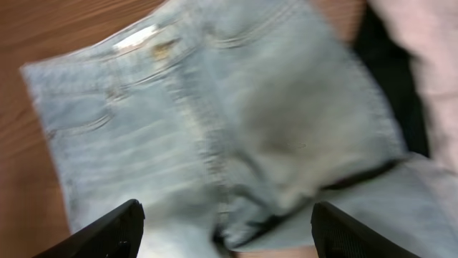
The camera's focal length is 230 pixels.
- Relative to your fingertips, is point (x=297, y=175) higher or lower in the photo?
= higher
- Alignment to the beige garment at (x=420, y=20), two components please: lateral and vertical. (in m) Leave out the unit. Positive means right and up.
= 0.160, 0.073
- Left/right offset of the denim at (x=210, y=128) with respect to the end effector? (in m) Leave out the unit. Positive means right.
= -0.022
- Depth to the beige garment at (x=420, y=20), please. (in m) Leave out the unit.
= 0.191
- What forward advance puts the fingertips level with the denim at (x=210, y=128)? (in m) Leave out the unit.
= 0.193
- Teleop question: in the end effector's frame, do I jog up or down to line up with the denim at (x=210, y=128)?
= down
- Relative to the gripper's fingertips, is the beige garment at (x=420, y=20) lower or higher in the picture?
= higher
